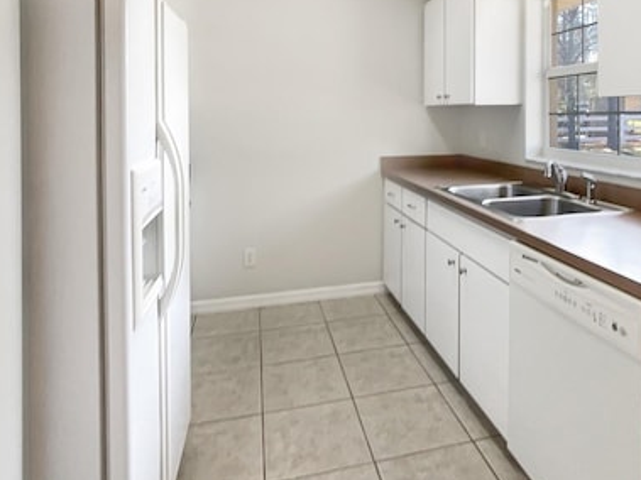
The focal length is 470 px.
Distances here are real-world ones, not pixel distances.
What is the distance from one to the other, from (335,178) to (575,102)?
1640 mm

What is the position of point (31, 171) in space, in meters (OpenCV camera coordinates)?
(-0.59, -0.15, 1.04)

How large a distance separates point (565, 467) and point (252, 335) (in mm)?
1953

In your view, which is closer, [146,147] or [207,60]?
[146,147]

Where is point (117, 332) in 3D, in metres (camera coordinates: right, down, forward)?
(-0.43, 0.19, 1.10)

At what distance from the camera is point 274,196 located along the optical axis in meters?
3.28

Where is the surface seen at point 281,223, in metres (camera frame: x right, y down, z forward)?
(-0.25, -0.13, 3.33)

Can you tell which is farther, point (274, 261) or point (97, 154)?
point (274, 261)

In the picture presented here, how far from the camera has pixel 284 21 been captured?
305 centimetres

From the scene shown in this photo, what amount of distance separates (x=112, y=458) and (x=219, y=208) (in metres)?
2.20

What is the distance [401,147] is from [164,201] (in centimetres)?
229

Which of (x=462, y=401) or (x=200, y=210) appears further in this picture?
(x=200, y=210)

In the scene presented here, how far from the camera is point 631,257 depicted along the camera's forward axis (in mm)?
1195

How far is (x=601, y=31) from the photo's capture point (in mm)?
1467

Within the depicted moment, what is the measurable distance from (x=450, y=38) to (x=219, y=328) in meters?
2.34

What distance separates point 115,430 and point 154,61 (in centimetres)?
90

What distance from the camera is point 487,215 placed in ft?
5.67

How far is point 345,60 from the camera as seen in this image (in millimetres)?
3173

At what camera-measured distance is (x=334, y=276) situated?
3459 millimetres

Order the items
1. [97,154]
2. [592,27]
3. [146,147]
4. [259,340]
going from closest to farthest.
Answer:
[97,154]
[146,147]
[592,27]
[259,340]

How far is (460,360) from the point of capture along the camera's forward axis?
215cm

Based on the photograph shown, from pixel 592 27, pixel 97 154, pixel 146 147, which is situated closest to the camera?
pixel 97 154

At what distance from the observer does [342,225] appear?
11.2ft
